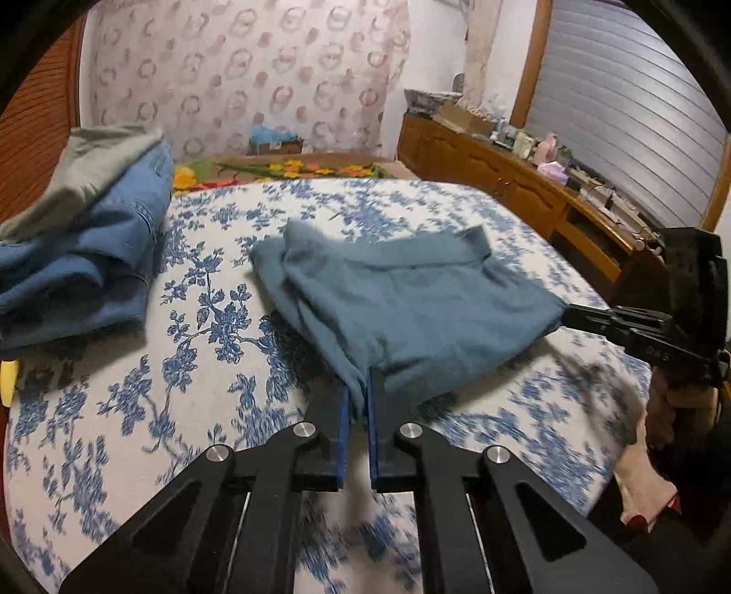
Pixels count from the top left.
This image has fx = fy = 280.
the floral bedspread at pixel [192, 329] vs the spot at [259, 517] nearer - the spot at [259, 517]
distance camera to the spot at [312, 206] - 12.2 in
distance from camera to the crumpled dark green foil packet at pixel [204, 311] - no crumpled dark green foil packet in view
